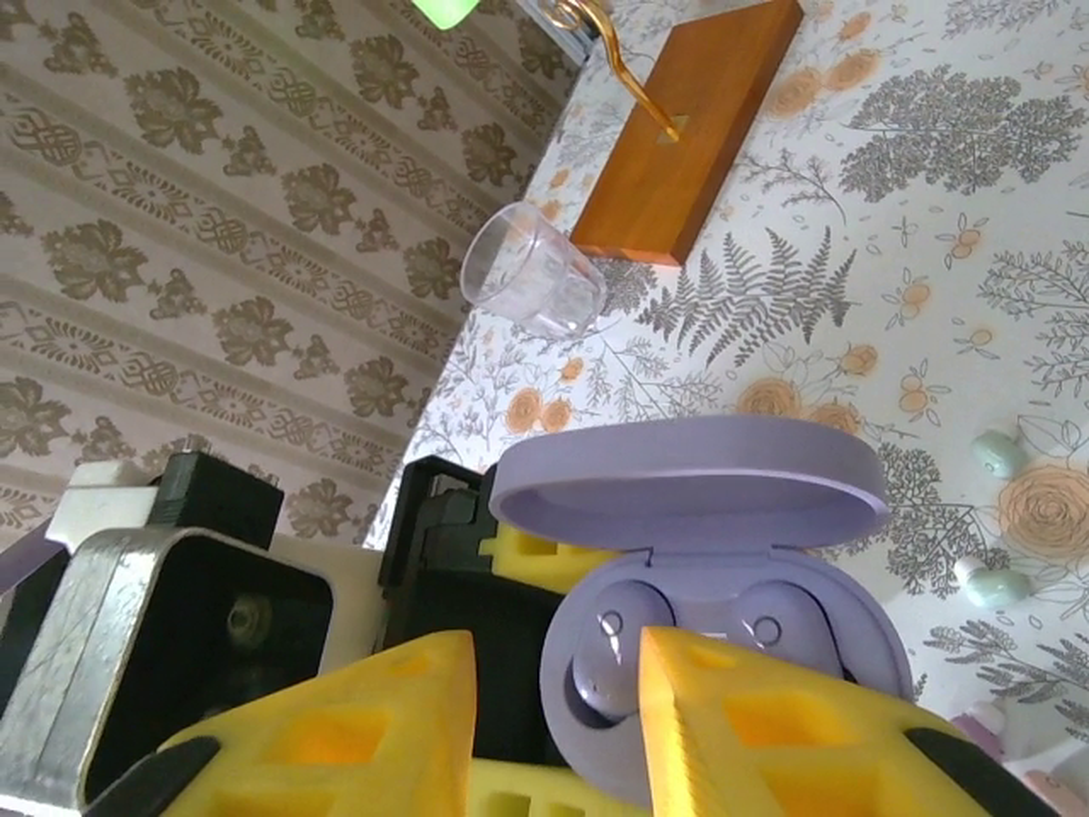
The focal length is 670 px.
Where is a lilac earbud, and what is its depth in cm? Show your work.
Location: (630, 605)
Edge pixels: (593, 709), (647, 584)
Apparent size = sqrt((647 - 593)**2 + (709 - 584)**2) = 136 px
Actual size ~ 2.2 cm
Distance from the camera = focal length * actual size / apparent size = 670 * 2.2 / 136 = 10.8 cm
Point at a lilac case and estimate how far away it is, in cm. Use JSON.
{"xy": [712, 501], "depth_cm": 10.9}
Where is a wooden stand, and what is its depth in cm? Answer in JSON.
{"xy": [652, 199], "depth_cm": 50.1}
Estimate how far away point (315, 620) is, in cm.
12.6
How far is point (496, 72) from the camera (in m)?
0.714
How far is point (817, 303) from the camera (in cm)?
39.0
